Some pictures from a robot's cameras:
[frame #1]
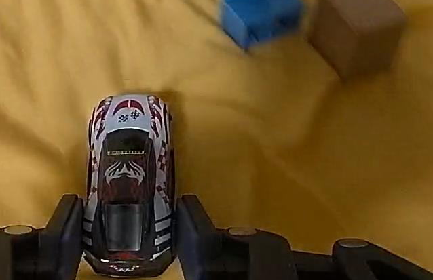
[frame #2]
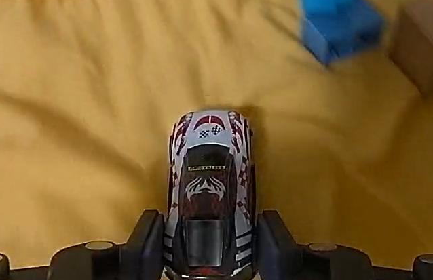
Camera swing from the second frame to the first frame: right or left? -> Right.
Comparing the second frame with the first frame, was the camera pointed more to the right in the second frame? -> No.
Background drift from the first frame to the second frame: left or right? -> Right.
